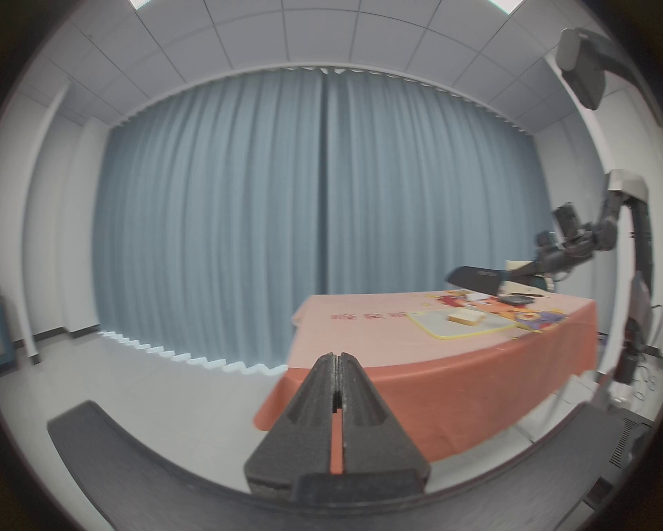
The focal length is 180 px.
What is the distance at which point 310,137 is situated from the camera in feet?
4.091

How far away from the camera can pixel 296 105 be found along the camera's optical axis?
122.8cm

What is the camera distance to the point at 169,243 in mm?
1214

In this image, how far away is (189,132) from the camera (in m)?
1.181

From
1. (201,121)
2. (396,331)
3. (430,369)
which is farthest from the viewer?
(201,121)

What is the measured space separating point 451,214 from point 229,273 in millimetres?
1887

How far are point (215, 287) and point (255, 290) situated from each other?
13.30 inches

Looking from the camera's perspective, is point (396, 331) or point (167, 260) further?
point (167, 260)

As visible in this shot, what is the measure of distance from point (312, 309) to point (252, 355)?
1140 mm

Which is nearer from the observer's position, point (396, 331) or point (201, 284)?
point (396, 331)

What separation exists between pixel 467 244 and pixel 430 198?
52.1 cm

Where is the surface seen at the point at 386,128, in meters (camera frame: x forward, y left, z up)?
(1.290, -0.483, 1.168)

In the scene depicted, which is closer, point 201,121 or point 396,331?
point 396,331

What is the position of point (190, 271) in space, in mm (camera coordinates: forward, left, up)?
(1247, 1149, -64)

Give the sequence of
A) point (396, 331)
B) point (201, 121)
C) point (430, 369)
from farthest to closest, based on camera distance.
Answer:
point (201, 121)
point (396, 331)
point (430, 369)

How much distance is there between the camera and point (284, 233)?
1263 mm

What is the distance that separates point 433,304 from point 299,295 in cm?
92.0

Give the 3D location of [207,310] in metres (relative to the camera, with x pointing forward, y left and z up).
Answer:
(1.270, 1.005, -0.377)

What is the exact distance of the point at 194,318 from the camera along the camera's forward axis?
126.3 centimetres

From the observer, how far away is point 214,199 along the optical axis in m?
1.234

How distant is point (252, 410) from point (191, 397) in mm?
465

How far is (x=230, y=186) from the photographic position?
1244mm

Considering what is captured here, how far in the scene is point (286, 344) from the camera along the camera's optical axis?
1.305 metres
